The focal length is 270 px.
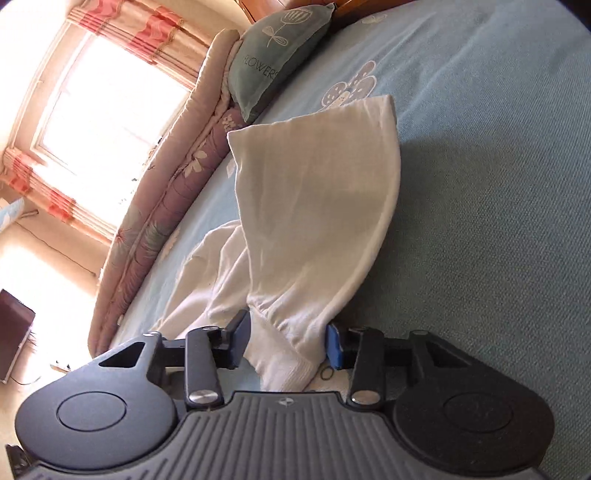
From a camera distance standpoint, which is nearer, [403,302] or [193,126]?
[403,302]

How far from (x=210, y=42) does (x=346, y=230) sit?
2.484 m

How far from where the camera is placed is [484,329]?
0.086 metres

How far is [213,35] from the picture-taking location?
176.6 cm

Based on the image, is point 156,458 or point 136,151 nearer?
point 156,458

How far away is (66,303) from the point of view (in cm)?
191.6

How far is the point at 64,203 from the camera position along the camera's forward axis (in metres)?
2.109

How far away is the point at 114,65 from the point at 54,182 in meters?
1.321

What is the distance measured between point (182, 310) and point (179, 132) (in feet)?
2.549

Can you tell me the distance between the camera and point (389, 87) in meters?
0.226

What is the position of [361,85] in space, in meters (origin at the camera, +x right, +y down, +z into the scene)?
(0.094, -0.209, 0.286)

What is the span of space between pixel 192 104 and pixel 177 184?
0.298 metres

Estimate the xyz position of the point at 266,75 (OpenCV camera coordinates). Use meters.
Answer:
(-0.053, -0.494, 0.646)

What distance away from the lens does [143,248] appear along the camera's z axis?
1.024 m

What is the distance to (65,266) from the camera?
7.145 feet

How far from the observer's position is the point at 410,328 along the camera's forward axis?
116 millimetres

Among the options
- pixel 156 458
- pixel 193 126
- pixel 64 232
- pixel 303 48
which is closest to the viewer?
pixel 156 458

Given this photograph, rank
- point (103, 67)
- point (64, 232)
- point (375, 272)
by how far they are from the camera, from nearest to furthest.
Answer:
point (375, 272) → point (103, 67) → point (64, 232)

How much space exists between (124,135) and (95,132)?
13.88 inches

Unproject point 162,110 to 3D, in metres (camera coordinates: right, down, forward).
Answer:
(-1.174, -1.365, 2.170)

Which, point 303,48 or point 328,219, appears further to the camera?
point 303,48

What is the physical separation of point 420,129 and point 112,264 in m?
1.253

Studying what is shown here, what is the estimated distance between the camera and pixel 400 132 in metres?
0.184
